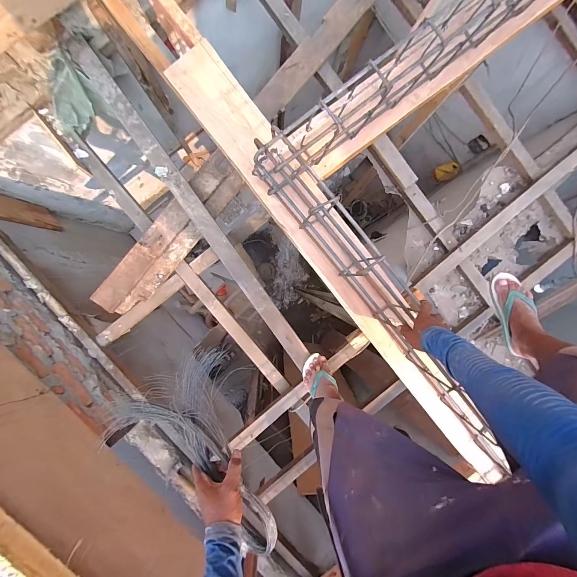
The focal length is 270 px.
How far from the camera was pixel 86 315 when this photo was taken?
3.709 ft

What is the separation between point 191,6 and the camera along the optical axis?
1.158 metres

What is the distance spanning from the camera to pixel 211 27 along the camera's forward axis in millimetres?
1304

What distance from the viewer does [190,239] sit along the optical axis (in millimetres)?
1117

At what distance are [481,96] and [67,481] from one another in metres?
2.021

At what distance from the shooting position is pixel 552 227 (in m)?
1.289

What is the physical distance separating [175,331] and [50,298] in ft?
3.206

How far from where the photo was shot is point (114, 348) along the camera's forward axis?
1237 millimetres

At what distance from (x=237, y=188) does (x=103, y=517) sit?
3.752 ft

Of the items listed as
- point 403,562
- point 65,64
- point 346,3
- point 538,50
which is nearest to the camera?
point 403,562

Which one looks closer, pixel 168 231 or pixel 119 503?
pixel 119 503

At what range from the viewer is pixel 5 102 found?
103.7 centimetres

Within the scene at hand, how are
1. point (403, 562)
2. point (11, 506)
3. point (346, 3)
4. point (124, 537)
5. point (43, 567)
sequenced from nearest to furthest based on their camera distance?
1. point (403, 562)
2. point (43, 567)
3. point (11, 506)
4. point (124, 537)
5. point (346, 3)

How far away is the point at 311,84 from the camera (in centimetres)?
115.9

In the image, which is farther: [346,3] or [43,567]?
[346,3]

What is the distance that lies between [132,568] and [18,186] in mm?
1660

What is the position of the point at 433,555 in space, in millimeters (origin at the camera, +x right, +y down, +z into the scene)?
(202, 370, 379)

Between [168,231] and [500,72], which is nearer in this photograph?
[168,231]

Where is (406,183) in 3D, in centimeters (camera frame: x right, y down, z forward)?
(51.4, -45.7, 118.9)

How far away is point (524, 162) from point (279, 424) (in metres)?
2.185

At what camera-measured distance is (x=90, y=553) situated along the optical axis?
25.56 inches

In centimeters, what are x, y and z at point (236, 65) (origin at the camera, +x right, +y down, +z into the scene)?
(-29.3, -125.6, 153.3)

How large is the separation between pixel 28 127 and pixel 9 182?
308 mm
